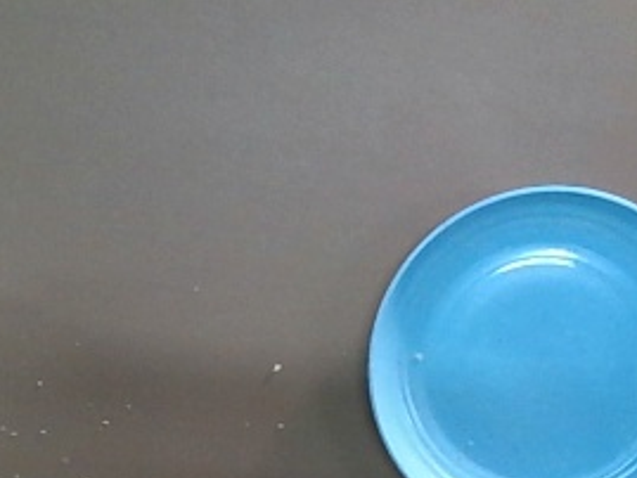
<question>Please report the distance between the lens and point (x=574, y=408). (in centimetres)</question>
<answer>roughly 50 cm</answer>
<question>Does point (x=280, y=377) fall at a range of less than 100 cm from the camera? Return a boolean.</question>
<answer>true</answer>
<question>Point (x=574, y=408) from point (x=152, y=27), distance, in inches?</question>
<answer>roughly 12 in</answer>
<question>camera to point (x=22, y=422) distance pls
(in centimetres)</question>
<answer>roughly 52 cm</answer>
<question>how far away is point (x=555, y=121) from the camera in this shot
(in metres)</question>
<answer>roughly 0.51 m</answer>
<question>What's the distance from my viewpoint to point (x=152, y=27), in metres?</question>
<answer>roughly 0.52 m</answer>
